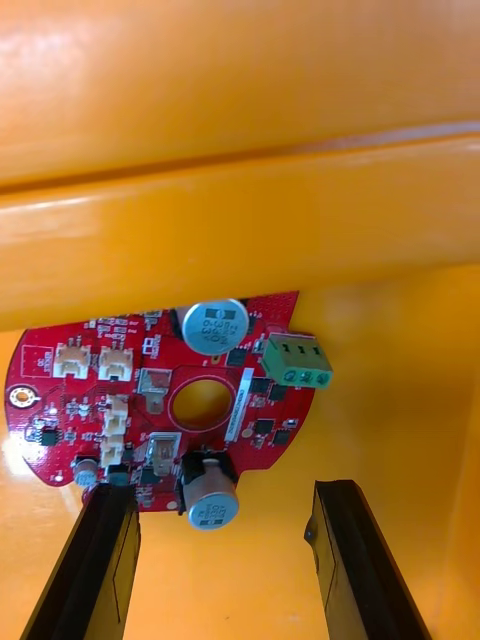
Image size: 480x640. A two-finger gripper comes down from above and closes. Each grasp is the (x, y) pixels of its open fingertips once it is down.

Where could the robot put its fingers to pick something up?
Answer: [[283, 398], [300, 304]]

